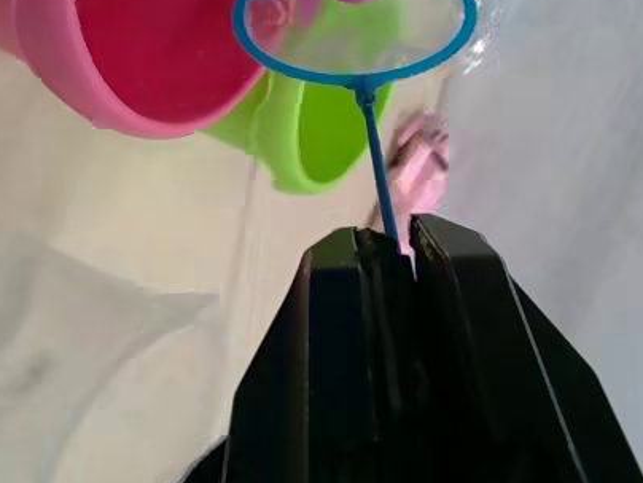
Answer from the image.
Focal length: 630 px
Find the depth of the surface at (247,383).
2.6 inches
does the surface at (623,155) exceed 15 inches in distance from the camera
yep
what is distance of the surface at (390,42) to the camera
7.7 inches
